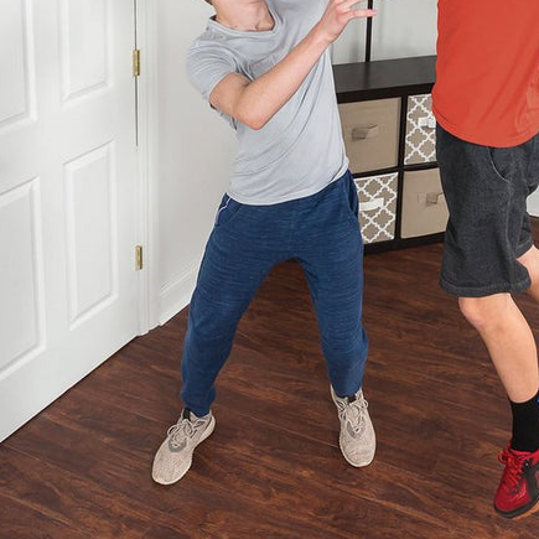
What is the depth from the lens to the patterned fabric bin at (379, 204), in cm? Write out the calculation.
Edges: (376, 175), (384, 243)
Actual size across the view ≈ 29.0 cm
Size in pixels = √((384 − 376)² + (243 − 175)²) = 68 px
Focal length ≈ 1060 px
Depth = focal length × actual size ÷ size in pixels = 1060 × 29.0 ÷ 68 = 452.1 cm
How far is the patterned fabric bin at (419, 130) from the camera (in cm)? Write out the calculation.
Edges: (419, 95), (419, 166)
Actual size across the view ≈ 30.1 cm
Size in pixels = 166 − 95 = 71 px
Depth = focal length × actual size ÷ size in pixels = 1060 × 30.1 ÷ 71 = 449.4 cm
